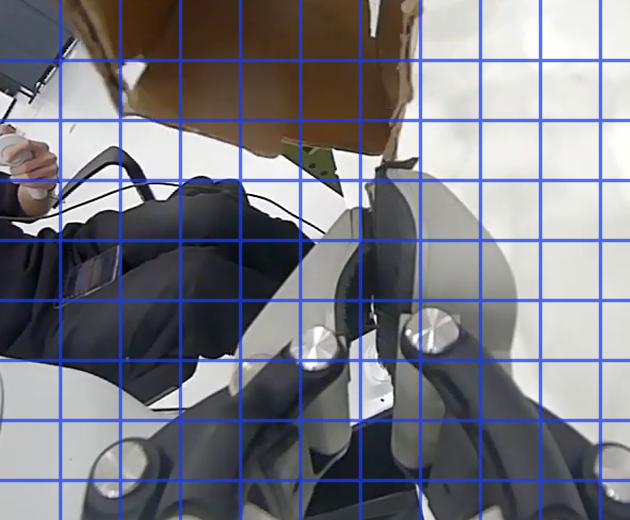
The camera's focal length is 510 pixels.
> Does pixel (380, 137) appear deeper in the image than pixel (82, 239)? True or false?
False
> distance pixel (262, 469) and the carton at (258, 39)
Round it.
Around 13 cm, point to point.
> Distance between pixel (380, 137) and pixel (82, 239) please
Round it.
Around 98 cm, point to point.
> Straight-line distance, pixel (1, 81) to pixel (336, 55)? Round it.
About 645 cm apart.
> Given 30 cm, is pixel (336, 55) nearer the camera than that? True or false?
True
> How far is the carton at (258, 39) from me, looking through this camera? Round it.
16 cm or so.
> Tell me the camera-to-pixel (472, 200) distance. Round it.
Depth: 37 cm.
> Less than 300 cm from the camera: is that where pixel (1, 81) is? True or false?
False
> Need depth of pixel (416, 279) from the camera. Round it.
Close to 9 cm.
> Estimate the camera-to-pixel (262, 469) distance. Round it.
Roughly 8 cm.
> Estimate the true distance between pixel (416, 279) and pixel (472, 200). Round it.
I'd say 29 cm.
